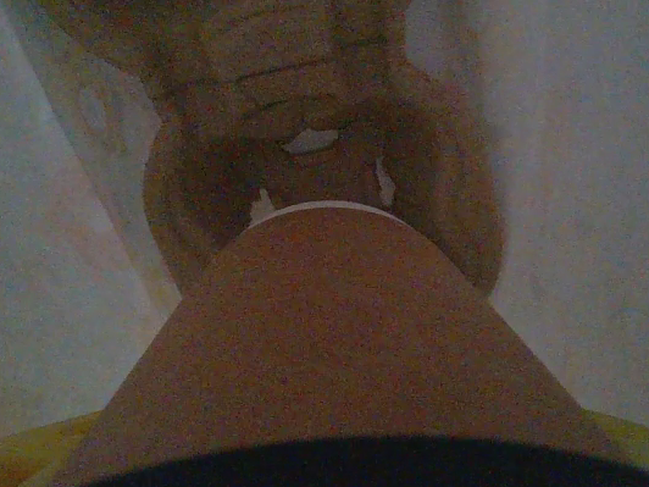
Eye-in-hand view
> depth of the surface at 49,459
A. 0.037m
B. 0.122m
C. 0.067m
C
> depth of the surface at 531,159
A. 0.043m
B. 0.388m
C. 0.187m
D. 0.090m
C
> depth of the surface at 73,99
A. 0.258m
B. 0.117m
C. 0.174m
C
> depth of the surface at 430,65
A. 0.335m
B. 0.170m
B
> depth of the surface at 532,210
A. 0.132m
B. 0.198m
B
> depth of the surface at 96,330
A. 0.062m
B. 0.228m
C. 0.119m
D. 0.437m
B
